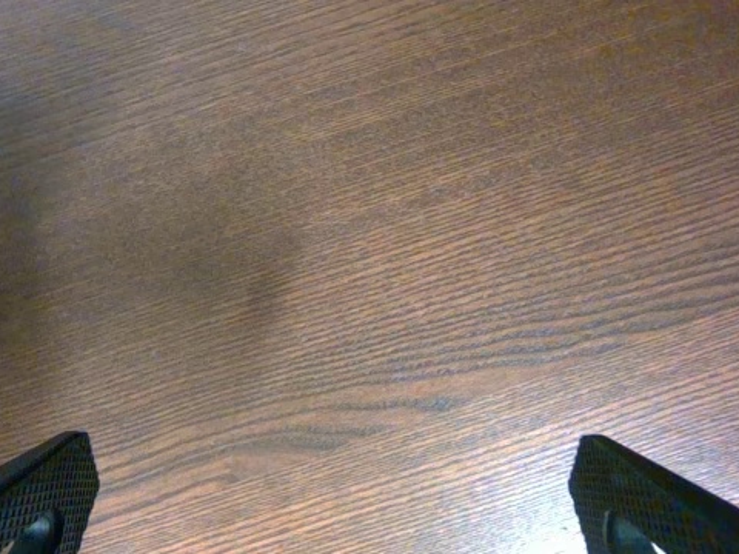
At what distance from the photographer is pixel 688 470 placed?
0.702ft

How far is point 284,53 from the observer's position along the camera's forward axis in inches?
9.60

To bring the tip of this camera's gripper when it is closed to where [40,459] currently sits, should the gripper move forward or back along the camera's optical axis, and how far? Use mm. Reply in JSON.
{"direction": "back", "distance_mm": 20}

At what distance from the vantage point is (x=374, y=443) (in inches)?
8.26

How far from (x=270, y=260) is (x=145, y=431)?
9.1 centimetres

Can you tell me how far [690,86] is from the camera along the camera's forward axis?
0.814 feet

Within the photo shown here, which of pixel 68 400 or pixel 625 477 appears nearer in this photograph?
pixel 625 477

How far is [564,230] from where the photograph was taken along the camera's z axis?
0.232 metres

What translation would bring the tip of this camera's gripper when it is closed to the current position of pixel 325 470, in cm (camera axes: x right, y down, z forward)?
(-1.0, 4.6, 11.2)

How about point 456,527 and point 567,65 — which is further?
point 567,65

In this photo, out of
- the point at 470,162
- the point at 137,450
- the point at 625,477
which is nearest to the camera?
the point at 625,477

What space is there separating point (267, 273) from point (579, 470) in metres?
0.156

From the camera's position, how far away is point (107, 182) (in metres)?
0.227

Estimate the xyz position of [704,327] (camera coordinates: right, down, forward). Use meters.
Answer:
(0.143, 0.021, 0.226)

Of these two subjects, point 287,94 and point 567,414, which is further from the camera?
point 287,94

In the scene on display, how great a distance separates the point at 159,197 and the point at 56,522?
0.174 meters

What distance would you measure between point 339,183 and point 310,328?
6.8cm

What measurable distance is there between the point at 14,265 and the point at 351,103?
0.176m

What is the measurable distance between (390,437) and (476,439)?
0.036m

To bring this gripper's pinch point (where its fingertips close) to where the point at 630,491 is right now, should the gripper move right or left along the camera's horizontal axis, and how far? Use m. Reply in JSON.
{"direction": "right", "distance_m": 0.049}

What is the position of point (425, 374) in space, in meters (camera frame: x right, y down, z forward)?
(0.023, 0.042, 0.216)

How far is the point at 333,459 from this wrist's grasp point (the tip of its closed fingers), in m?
0.121

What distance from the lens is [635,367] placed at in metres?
0.221

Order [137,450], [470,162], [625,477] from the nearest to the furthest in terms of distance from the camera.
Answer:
[625,477] < [137,450] < [470,162]

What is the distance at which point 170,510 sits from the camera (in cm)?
20.0

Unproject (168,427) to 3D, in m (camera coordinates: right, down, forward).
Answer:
(-0.086, 0.064, 0.207)

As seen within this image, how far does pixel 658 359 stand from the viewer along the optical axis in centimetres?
22.2
